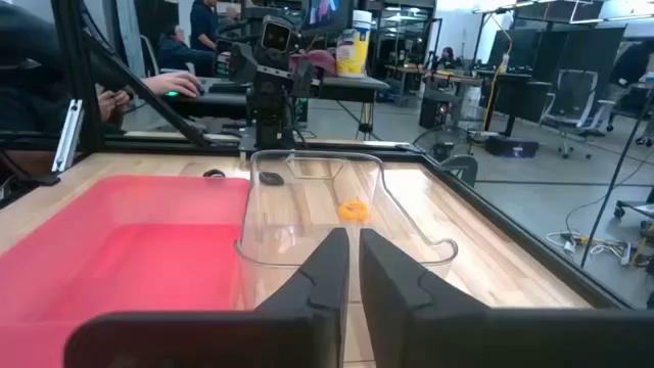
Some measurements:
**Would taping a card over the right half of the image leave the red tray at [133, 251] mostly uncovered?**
yes

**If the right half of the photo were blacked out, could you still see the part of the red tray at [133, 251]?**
yes

